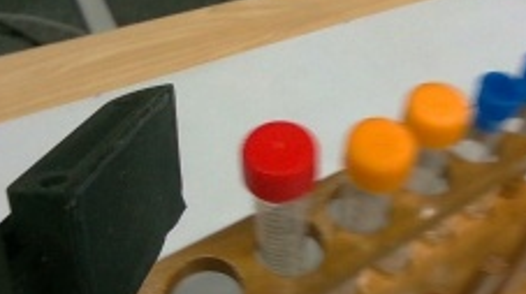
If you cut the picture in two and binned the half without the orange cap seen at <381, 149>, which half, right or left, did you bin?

left

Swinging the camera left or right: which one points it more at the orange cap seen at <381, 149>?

right

